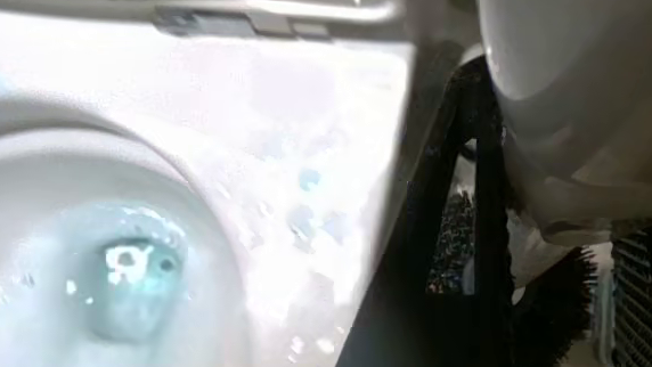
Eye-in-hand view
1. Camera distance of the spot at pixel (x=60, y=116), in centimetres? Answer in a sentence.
I'd say 46.6 centimetres.
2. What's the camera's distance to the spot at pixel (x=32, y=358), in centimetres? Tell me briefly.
Roughly 59.3 centimetres.
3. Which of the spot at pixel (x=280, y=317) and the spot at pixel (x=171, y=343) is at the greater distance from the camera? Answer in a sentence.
That would be the spot at pixel (x=171, y=343).
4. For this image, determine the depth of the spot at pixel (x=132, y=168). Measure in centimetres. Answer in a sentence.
The spot at pixel (x=132, y=168) sits about 51.6 centimetres away.
